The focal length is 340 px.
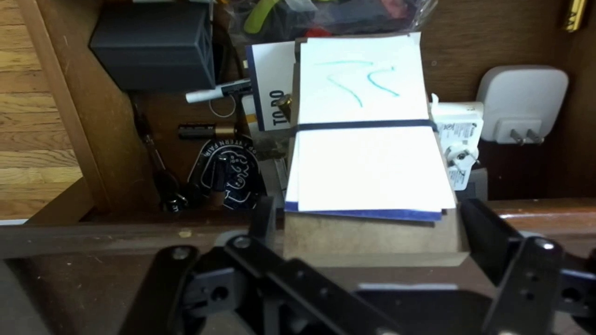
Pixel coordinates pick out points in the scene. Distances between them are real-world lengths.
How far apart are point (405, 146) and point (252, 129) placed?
5.92 inches

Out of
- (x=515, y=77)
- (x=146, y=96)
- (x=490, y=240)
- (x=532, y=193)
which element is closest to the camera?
(x=490, y=240)

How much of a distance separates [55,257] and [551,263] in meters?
0.270

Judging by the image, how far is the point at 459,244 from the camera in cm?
14.6

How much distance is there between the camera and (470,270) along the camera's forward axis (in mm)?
223

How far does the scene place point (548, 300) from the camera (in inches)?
3.26

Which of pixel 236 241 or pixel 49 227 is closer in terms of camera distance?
pixel 236 241

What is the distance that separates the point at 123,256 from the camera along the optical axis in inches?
8.87

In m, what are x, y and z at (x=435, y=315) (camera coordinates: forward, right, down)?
(0.086, 0.034, 0.037)

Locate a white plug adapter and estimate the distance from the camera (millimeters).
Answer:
(524, 102), 258 millimeters

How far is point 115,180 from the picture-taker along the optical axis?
25.8cm

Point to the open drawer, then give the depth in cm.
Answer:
(69, 107), 21.9 cm

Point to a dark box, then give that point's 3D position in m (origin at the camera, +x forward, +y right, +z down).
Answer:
(153,51), at (0.233, -0.100, -0.080)

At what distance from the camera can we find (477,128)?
9.74 inches

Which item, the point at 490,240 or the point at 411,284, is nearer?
the point at 490,240

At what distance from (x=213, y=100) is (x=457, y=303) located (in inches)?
9.49

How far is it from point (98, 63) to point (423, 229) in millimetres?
242

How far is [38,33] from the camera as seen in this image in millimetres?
200

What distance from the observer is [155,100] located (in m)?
0.286

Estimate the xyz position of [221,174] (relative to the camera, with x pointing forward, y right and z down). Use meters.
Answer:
(0.311, -0.071, 0.005)
